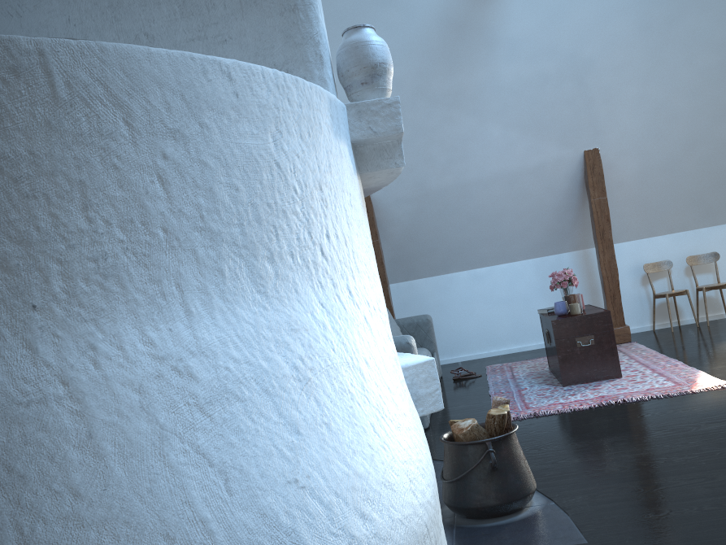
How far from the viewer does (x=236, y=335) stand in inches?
64.3

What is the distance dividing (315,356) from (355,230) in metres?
0.63

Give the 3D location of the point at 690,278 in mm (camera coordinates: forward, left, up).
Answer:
(7360, -3387, -63)

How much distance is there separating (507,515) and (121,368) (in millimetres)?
1852

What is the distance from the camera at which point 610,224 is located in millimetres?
6828

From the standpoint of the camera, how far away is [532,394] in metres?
5.09

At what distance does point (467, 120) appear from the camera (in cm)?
655

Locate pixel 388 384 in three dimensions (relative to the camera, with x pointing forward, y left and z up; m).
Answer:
(2.04, -0.07, -0.32)

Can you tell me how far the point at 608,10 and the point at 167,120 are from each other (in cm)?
522

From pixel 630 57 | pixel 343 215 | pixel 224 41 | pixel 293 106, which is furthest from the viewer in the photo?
pixel 630 57

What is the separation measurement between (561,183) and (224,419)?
605 centimetres

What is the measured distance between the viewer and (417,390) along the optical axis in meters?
2.72

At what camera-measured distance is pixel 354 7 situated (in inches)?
232

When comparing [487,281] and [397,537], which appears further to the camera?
[487,281]

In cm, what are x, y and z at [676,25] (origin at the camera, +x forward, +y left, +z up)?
(598, -262, 206)

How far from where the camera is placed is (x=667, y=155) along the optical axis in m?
6.79

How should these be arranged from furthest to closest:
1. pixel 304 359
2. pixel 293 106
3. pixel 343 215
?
pixel 343 215, pixel 293 106, pixel 304 359

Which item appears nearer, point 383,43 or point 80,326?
point 80,326

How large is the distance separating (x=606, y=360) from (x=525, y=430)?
137cm

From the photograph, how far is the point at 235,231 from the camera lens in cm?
175

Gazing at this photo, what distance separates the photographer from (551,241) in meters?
7.45

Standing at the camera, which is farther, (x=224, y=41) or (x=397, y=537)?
(x=224, y=41)

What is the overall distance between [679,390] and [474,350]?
11.2ft
